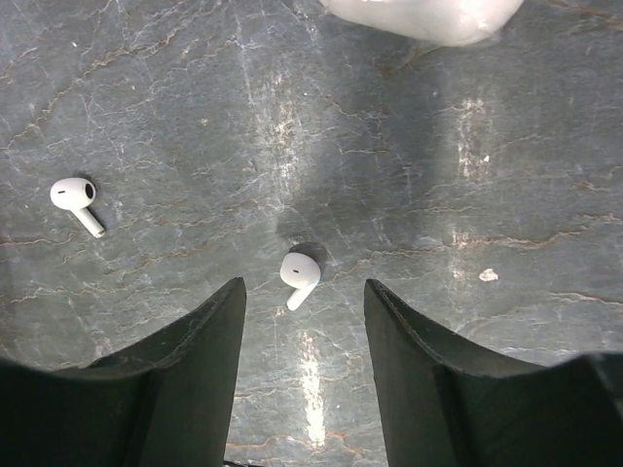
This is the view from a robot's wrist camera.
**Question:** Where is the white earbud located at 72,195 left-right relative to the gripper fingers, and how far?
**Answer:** 0.108 meters left

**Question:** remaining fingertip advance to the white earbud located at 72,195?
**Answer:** roughly 0.048 meters

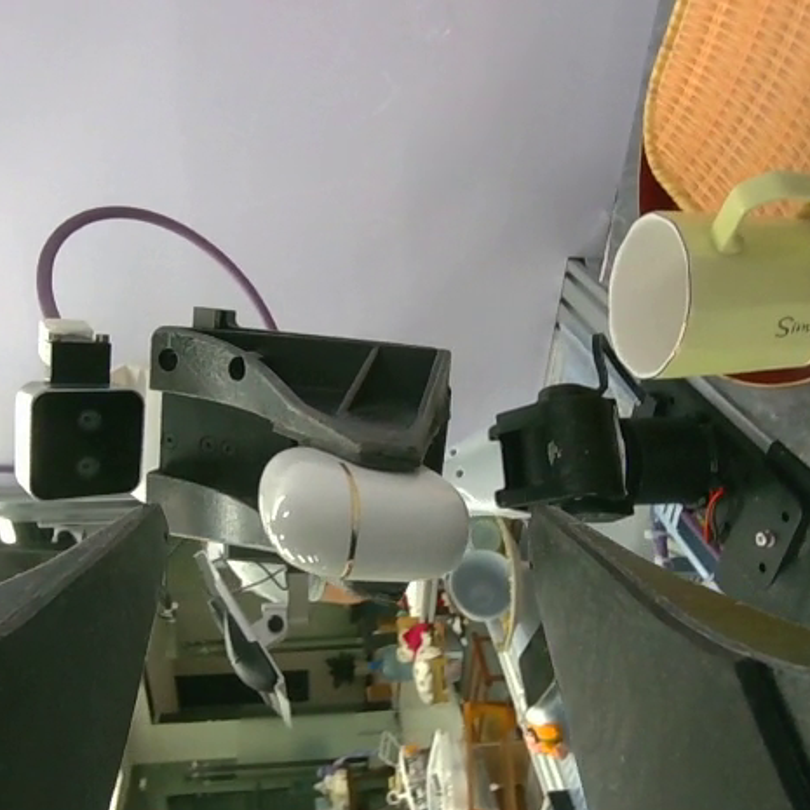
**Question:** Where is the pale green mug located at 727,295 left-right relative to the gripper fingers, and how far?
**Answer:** 0.173 meters right

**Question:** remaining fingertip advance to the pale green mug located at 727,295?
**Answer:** roughly 0.163 meters

